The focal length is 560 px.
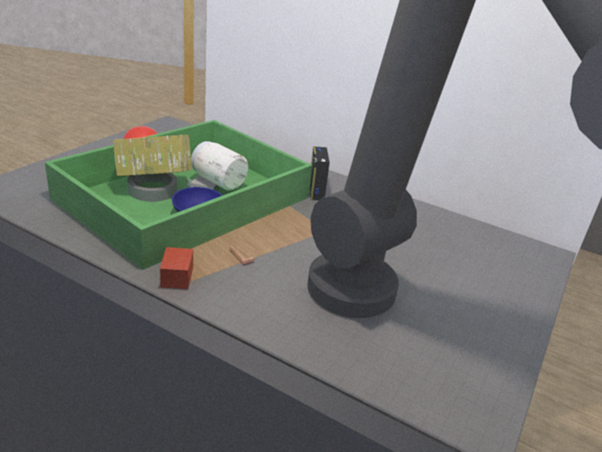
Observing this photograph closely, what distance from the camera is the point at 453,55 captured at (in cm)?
66.3

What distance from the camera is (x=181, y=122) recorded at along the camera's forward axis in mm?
1458

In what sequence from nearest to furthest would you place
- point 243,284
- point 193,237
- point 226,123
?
point 243,284, point 193,237, point 226,123

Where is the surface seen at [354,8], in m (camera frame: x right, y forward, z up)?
(0.122, 1.294, 0.500)

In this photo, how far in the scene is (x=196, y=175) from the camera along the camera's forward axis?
1195 mm

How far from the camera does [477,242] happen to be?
1.080 meters

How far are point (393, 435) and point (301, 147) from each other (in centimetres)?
125.2

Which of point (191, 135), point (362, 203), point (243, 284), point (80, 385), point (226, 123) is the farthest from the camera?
point (226, 123)

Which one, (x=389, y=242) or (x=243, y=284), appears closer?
(x=389, y=242)

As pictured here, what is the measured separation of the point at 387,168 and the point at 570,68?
24.25 inches

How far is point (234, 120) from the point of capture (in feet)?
5.259

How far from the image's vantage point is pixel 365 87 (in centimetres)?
135.7

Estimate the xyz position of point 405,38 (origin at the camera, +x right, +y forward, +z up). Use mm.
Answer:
(121, 647, 216)

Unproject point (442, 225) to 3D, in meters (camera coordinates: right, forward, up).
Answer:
(0.282, 1.122, 0.001)

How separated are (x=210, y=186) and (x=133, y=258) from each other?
28.2 centimetres

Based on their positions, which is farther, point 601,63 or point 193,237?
point 193,237

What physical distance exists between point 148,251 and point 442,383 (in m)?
0.481

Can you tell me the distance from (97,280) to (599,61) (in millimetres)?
442

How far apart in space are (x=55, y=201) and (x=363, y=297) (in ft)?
1.993

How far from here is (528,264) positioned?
102.8 centimetres

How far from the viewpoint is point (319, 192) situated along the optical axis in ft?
3.776

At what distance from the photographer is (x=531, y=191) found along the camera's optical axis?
125.3 cm

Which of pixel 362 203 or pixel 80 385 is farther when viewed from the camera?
pixel 362 203
